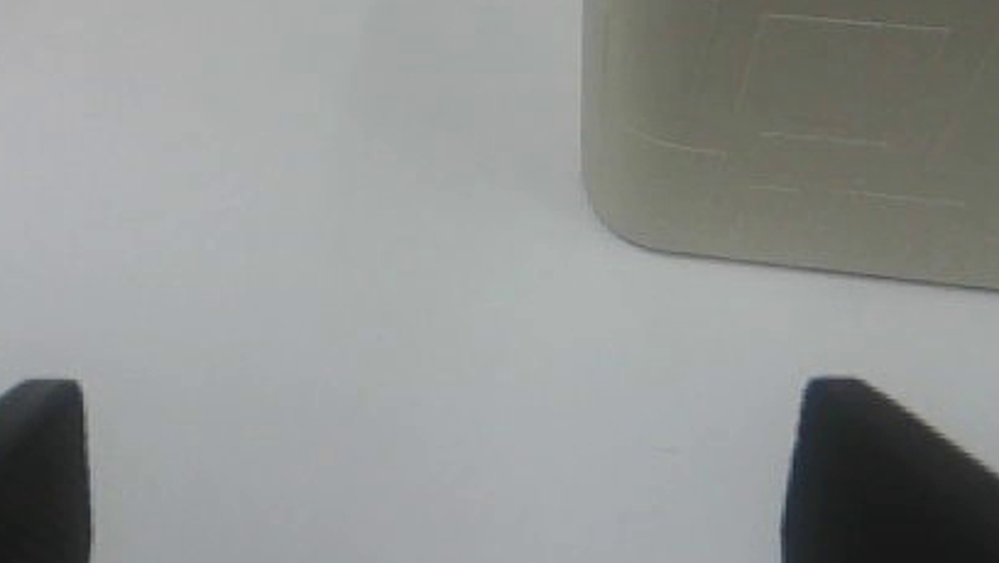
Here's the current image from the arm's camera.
The beige basket at [877, 72] lies ahead of the gripper tips, along the gripper axis, by 0.215 metres.
For alignment with the beige basket at [877, 72], the direction of travel is right.
